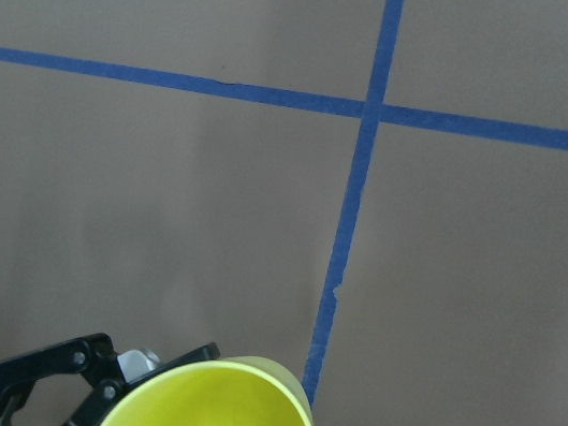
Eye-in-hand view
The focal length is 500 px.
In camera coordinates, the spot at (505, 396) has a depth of 25.5 centimetres.
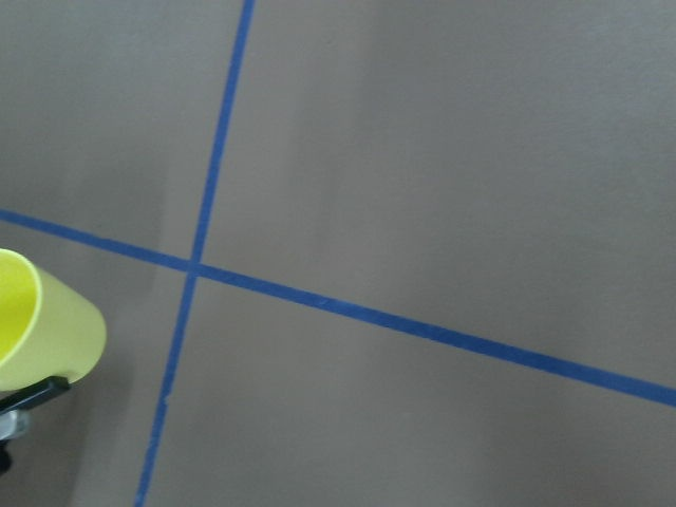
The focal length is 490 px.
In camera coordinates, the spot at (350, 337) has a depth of 33.8 centimetres.
